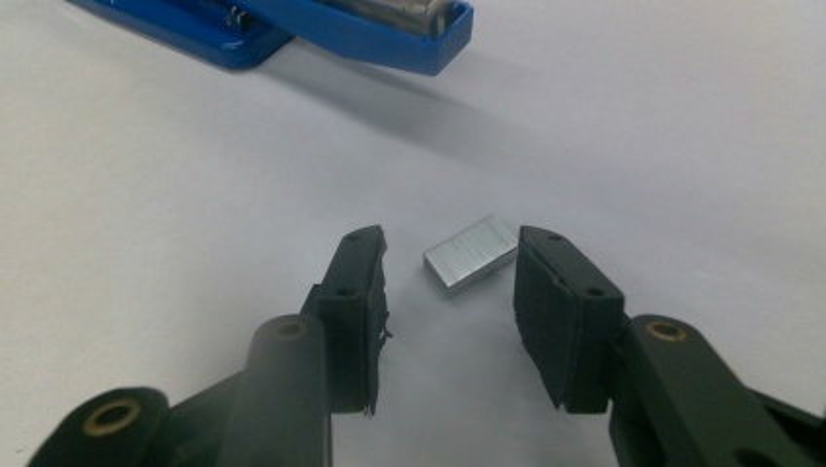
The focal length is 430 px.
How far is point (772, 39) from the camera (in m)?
0.167
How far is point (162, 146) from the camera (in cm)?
15.0
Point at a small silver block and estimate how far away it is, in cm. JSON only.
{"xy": [468, 255], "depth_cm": 11.9}
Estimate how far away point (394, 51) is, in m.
0.128
